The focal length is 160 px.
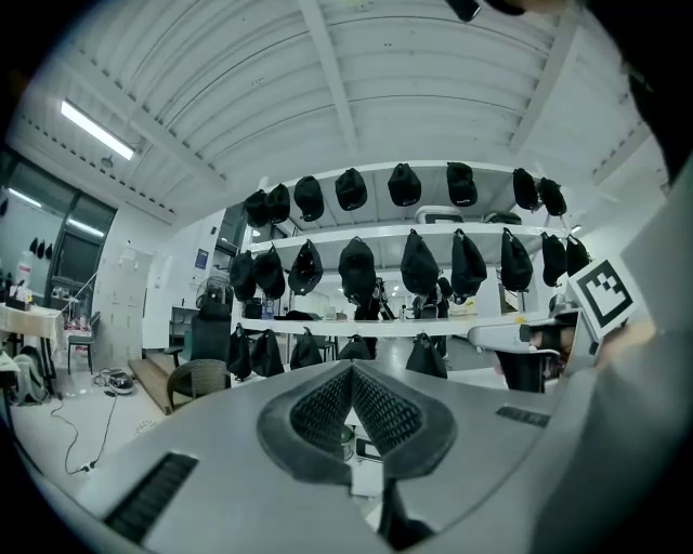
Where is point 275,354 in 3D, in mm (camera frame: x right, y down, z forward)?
(-321, 328, 641)

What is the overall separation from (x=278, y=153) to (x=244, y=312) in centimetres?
185.5

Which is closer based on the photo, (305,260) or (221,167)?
(305,260)

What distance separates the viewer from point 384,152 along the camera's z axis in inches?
60.09

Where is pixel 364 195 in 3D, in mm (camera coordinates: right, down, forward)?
(71, -397, 723)

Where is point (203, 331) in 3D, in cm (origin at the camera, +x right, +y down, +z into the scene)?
(-147.8, 53.3, 128.8)

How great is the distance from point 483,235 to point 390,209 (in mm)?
722

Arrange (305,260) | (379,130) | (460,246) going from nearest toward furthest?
(460,246)
(305,260)
(379,130)

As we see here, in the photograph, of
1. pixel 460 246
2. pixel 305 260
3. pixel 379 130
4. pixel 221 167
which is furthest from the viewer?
pixel 221 167

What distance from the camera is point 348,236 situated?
71.9 centimetres

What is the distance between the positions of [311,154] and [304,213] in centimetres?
140.5

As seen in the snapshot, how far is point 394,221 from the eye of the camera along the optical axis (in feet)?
4.21

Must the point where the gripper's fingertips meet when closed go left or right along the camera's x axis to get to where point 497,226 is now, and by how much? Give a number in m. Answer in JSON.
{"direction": "right", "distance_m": 0.657}

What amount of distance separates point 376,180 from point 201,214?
3.30 metres

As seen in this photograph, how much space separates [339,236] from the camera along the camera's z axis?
73.0 cm

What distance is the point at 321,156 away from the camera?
163.1 cm

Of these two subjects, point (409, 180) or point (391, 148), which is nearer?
point (409, 180)

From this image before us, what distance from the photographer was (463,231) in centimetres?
60.3

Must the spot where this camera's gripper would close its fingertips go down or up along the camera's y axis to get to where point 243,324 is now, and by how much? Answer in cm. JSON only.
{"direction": "down", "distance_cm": 18.2}

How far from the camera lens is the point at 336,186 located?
0.75 metres

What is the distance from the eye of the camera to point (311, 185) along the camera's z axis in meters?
0.75

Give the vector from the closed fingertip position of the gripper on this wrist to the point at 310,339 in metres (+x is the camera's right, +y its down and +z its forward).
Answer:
(-0.170, 0.196, 0.535)

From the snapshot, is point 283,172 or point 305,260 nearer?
point 305,260

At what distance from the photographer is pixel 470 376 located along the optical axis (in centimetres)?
83.0

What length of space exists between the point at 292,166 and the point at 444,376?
238.6 cm

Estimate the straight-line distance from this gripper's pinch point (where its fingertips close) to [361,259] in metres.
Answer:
0.51

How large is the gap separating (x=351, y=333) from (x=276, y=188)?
868 millimetres
